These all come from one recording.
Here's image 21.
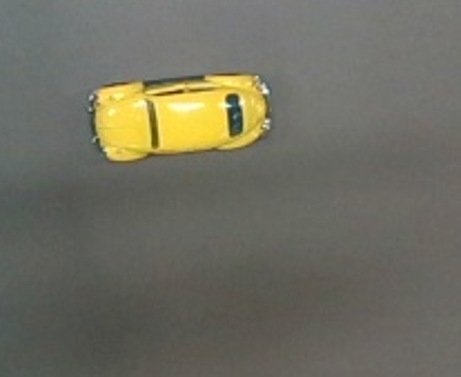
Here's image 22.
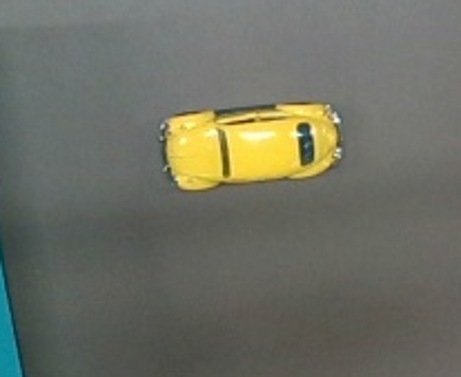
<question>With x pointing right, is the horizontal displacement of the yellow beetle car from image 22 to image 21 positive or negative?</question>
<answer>negative</answer>
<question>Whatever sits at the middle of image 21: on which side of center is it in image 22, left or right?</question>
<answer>right</answer>
